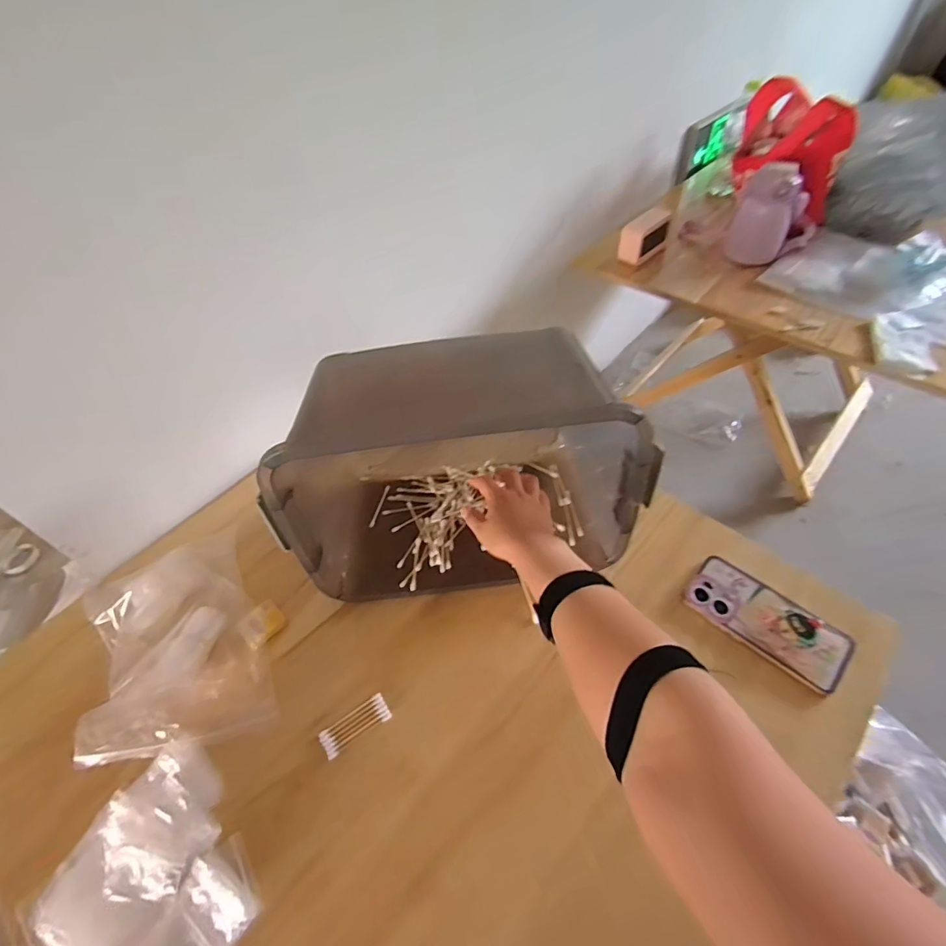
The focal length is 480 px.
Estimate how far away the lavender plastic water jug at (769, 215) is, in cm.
100.3
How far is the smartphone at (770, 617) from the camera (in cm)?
53.3
